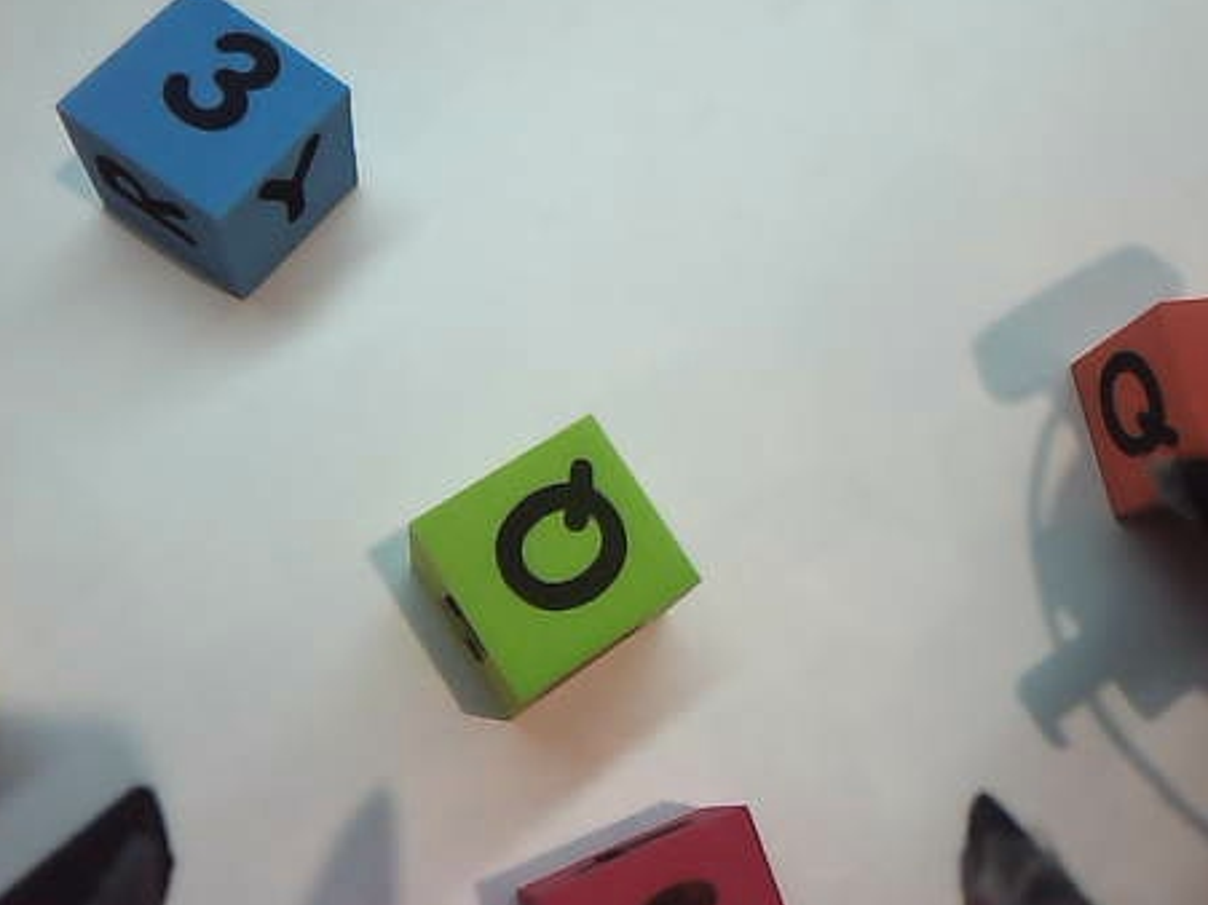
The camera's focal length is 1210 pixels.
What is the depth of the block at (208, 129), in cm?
30.8
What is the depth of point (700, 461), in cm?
35.5
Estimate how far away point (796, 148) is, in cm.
40.0
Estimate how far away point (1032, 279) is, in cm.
40.0
